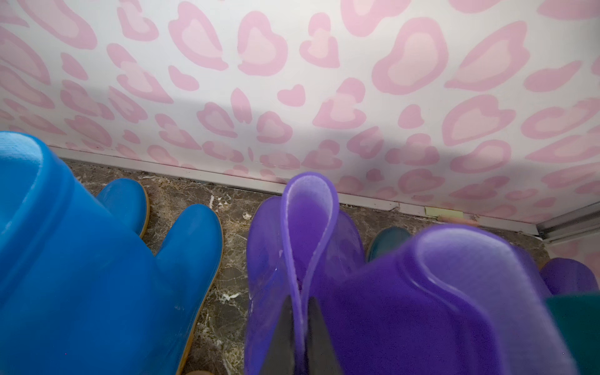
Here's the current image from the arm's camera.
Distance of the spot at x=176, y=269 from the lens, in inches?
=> Close to 10.9 in.
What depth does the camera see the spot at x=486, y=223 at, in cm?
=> 42.2 cm or so.
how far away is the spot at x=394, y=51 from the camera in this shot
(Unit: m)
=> Around 0.214 m.
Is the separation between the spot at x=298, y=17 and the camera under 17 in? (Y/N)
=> Y
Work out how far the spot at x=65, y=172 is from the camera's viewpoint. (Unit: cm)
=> Close to 12.7 cm.
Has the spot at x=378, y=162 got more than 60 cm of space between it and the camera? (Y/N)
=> N
